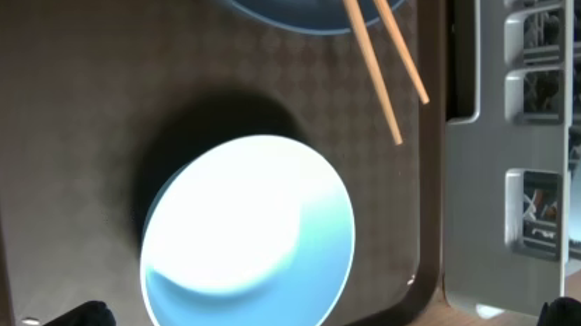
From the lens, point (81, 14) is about 226 mm away.
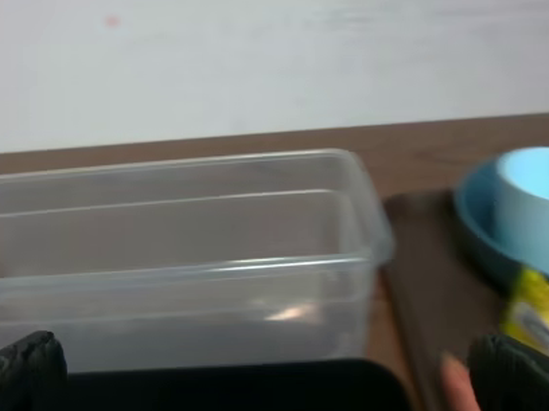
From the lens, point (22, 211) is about 343 mm away.
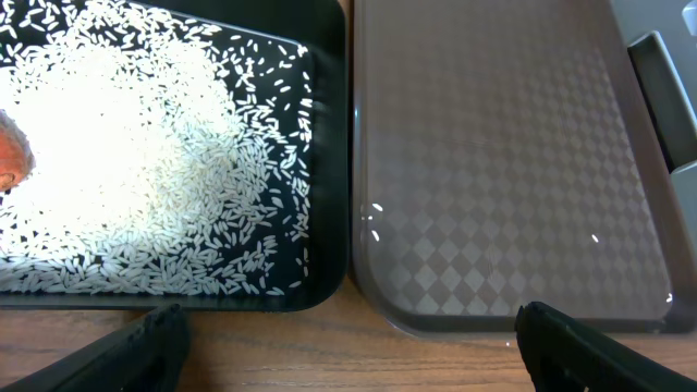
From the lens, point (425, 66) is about 277 mm away.
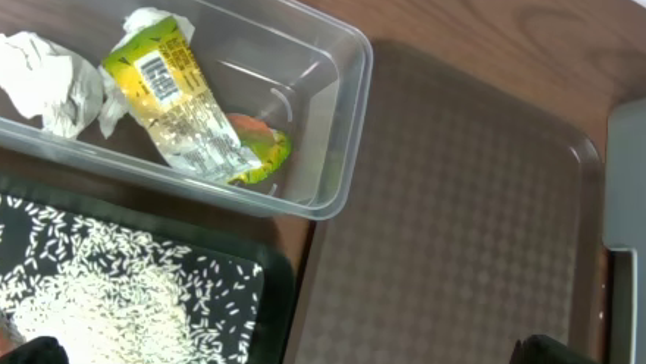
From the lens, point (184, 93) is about 311 mm away.
